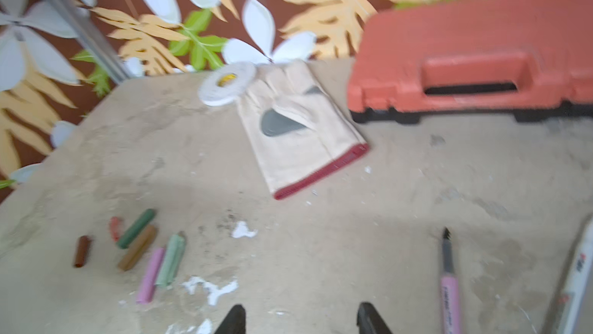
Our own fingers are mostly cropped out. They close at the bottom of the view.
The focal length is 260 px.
Quick one: is the short plastic pen caps leftward of the tool tip? Return JSON.
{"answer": true}

In this wrist-cam shot, is the white marker right of the fingers? Return JSON.
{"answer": true}

The slim pink pen — how much sideways and how much up or down to line up, in millimeters? Return JSON. Use signs: + is right and down.
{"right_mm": 118, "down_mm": 98}

What's the remaining forward stroke to the white marker, in millimeters? Return JSON.
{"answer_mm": 67}

